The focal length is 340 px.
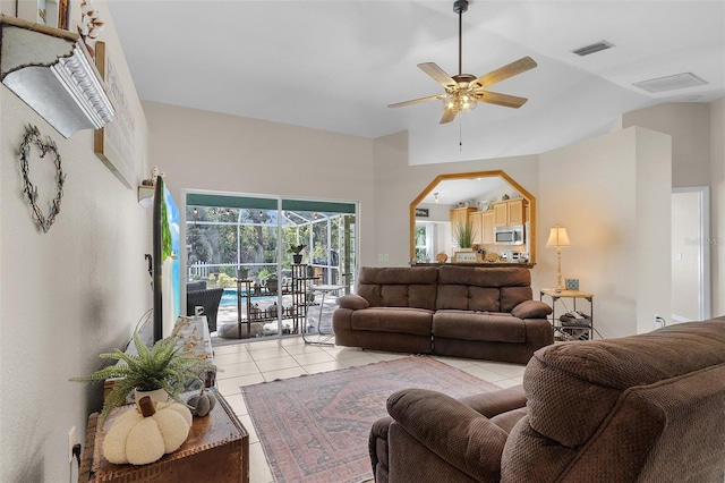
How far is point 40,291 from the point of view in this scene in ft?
3.64

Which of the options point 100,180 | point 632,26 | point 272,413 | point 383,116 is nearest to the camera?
point 100,180

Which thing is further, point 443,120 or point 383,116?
point 383,116

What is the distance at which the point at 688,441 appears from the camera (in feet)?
2.63

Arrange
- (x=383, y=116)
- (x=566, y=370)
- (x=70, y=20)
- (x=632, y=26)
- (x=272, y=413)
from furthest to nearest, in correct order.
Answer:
(x=383, y=116), (x=632, y=26), (x=272, y=413), (x=70, y=20), (x=566, y=370)

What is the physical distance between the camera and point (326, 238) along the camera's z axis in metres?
5.38

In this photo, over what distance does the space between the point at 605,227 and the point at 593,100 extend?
1.76m

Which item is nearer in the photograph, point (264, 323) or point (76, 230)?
point (76, 230)

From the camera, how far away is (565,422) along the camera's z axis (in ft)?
2.53

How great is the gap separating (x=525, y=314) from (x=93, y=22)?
161 inches

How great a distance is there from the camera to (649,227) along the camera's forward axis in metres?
4.19

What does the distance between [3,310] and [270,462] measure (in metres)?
1.64

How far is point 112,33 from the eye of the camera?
2.17 metres

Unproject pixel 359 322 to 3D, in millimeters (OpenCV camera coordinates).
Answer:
(-34, 983, 4164)

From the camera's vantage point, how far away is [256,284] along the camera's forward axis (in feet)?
15.9

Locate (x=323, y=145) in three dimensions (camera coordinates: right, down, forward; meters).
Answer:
(-0.59, -1.43, 5.14)

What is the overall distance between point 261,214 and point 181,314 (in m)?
1.62

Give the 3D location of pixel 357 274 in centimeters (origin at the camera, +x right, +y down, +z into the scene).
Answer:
(-8, 52, 537)

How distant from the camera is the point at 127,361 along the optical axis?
114 cm

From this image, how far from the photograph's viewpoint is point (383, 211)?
5.48 m

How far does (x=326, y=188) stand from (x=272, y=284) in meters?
1.61

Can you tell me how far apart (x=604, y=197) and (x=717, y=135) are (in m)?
2.06

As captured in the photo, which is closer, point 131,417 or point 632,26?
point 131,417
